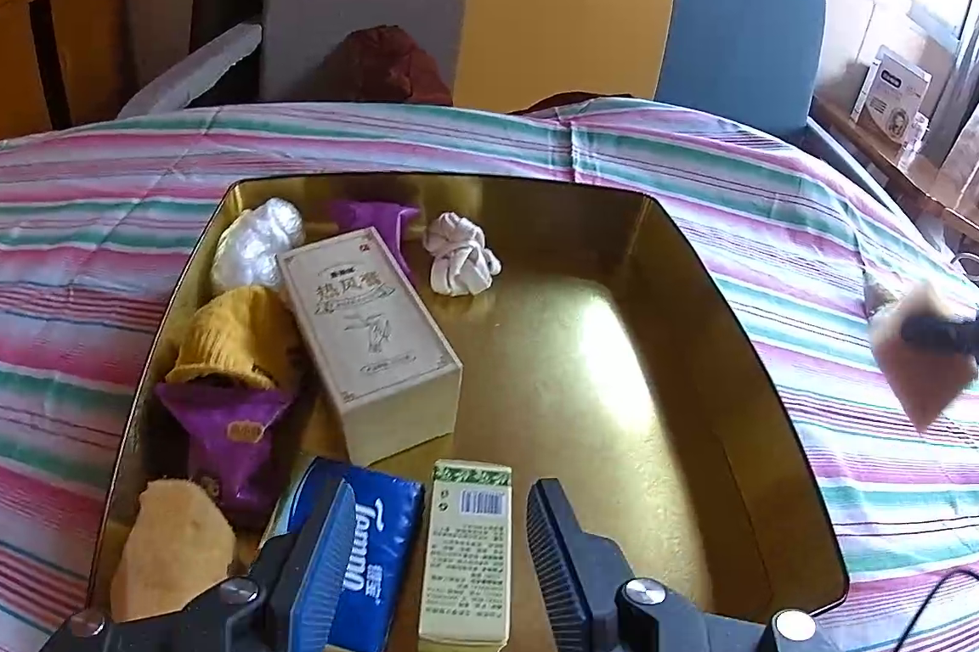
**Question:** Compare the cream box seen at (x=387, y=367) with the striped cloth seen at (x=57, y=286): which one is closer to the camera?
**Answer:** The cream box is in front.

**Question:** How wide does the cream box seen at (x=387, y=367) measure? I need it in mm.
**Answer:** Something like 51 mm.

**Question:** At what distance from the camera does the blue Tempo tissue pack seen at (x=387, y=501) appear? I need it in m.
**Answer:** Roughly 0.188 m.

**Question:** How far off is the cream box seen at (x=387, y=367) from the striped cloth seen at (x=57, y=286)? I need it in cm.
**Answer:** Roughly 26.7 cm.

